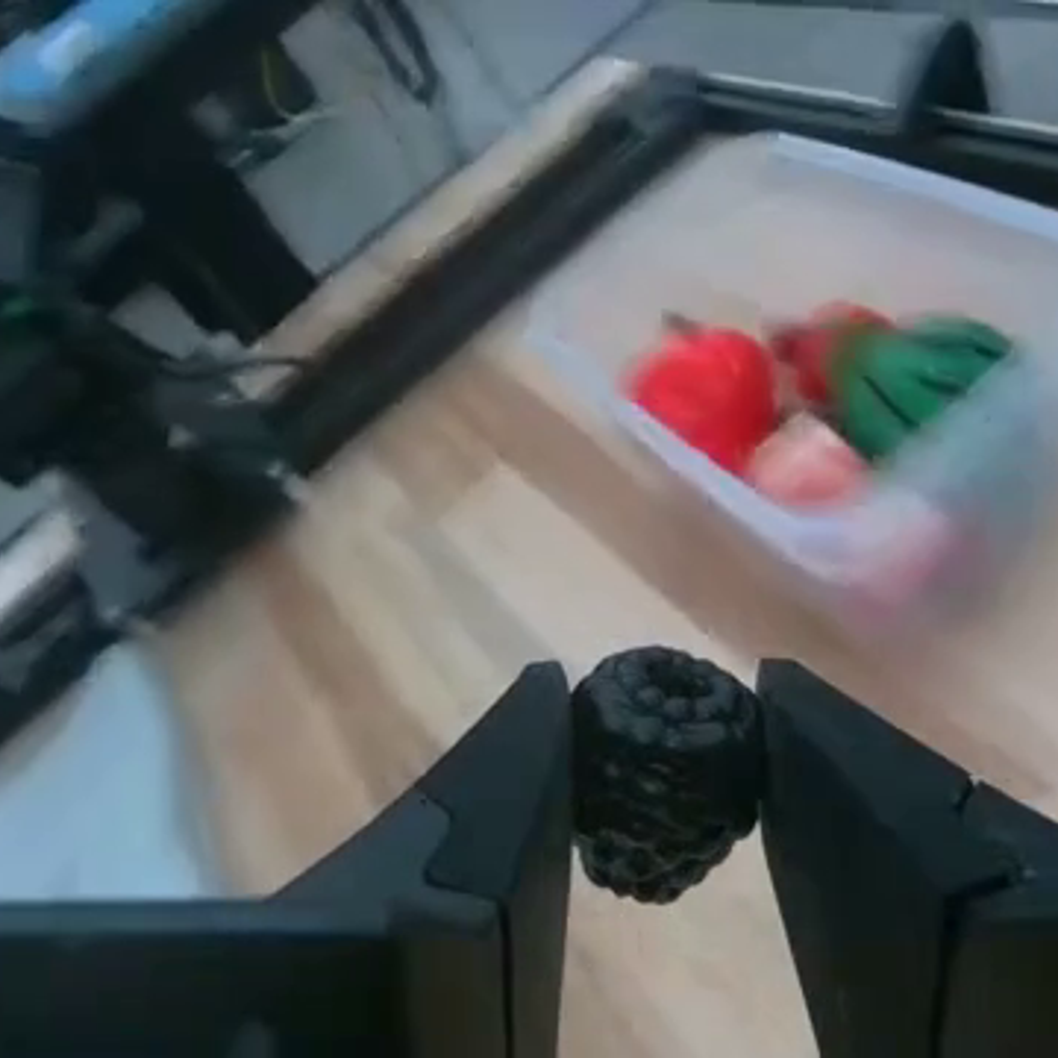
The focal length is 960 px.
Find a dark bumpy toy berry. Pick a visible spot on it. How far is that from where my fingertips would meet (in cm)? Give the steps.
Where the fingertips would meet: pixel (664, 697), depth ≈ 10.9 cm
Dark bumpy toy berry: pixel (668, 721), depth ≈ 10.0 cm
Ahead = object depth − fingertip depth = 10.0 − 10.9 = -0.9 cm
Right of the fingertips ≈ 0.0 cm
Down from the fingertips ≈ 0.1 cm
Total distance = √(ahead² + right² + down²) = √((-0.9)² + 0.0² + 0.1²) = 0.9 cm
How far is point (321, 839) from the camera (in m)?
0.35
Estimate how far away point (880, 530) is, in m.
0.23
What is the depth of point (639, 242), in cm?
50.4
